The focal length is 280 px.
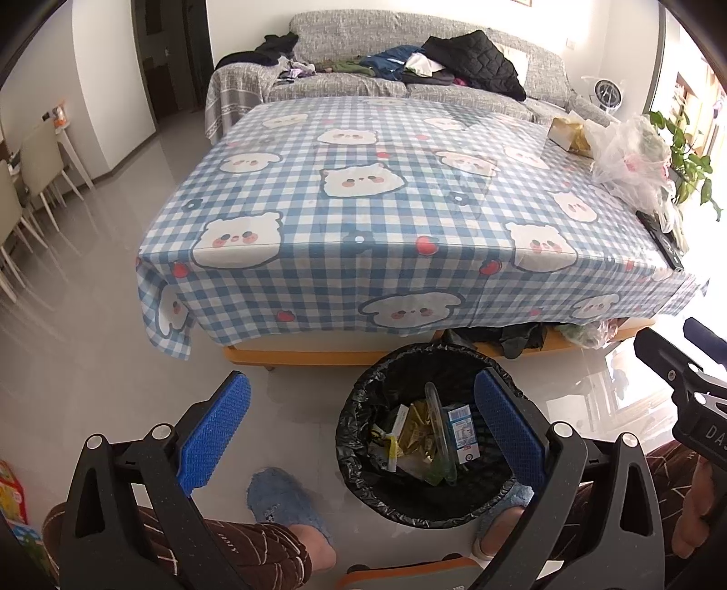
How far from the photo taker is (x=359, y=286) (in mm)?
300

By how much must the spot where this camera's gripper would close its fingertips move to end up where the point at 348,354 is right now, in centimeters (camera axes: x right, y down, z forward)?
(-2.3, 6.9, 38.0)

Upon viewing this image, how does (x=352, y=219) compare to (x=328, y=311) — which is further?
(x=328, y=311)

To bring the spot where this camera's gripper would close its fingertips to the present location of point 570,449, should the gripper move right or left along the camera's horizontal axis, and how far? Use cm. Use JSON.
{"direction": "right", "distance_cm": 6.0}

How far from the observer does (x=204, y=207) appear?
300mm

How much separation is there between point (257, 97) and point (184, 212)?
1030 millimetres

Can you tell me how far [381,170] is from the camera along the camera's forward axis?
0.344m

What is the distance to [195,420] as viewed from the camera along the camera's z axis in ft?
0.237

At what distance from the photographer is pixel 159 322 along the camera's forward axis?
1.026 ft

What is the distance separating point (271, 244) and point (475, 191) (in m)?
0.260

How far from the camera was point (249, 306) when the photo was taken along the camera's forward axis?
1.067 ft

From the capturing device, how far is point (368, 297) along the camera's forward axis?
315 mm

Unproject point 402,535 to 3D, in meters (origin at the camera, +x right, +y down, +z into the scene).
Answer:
(0.091, 0.516, 0.438)

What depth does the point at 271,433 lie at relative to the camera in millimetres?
573

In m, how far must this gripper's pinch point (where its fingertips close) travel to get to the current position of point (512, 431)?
0.076

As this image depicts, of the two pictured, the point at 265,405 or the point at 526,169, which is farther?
the point at 265,405

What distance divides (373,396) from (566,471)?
0.369m

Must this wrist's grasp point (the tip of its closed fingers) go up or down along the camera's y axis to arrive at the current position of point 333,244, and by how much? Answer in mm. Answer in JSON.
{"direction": "up", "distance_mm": 85}

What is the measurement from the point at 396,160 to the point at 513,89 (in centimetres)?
138.3

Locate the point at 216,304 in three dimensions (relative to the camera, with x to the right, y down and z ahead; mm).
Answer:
(-178, 8, 311)

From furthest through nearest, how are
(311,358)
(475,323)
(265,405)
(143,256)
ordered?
(265,405)
(311,358)
(475,323)
(143,256)

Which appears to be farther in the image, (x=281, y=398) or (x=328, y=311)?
(x=281, y=398)

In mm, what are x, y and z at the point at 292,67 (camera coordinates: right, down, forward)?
(-375, -1264, 1112)

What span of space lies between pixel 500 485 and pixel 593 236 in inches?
14.90

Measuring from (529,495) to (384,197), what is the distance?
63.6 cm

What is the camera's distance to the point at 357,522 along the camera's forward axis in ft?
1.499

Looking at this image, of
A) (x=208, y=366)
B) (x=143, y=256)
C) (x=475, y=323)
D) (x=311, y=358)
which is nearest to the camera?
(x=143, y=256)
